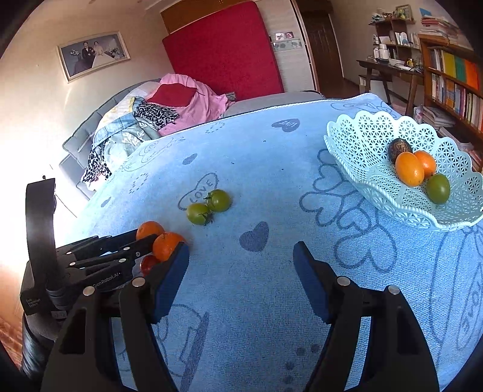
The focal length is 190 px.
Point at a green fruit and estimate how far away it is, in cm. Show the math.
Position in the image: (219, 202)
Opposite edges: (207, 206), (228, 195)
Size in the image = sqrt((228 - 207)**2 + (206 - 195)**2) = 24 px
True size ~ 2.8 cm
Depth = focal length * true size / size in the image = 190 * 2.8 / 24 = 22.2 cm
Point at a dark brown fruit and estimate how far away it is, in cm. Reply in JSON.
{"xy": [393, 150], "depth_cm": 17.7}
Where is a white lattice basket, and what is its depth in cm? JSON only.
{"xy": [358, 143], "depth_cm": 20.6}
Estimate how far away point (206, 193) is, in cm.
27.1
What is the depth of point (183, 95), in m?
1.593
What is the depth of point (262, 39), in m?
2.034
